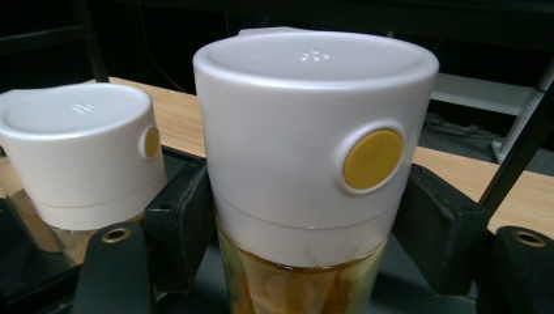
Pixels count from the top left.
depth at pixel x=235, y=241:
0.07 m
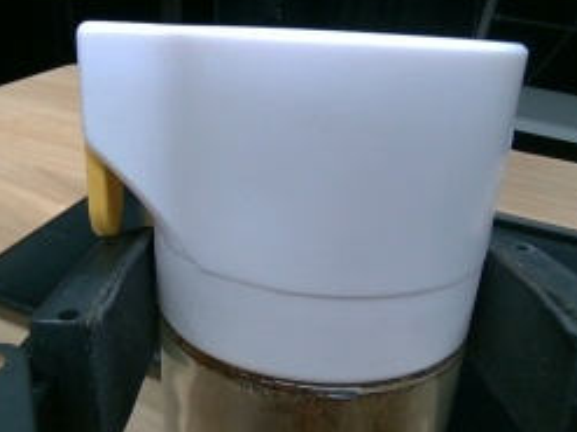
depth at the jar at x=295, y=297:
0.06 m
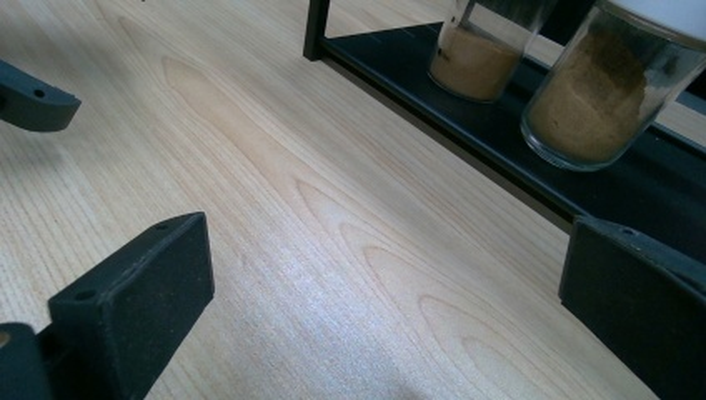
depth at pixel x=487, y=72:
0.13 m
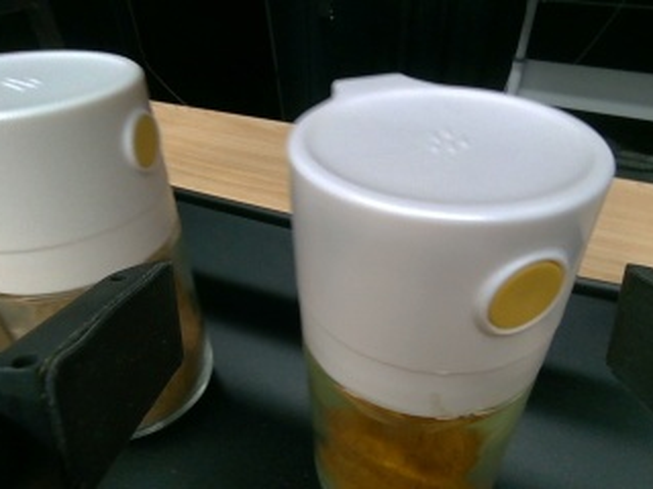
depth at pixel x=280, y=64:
1.53 m
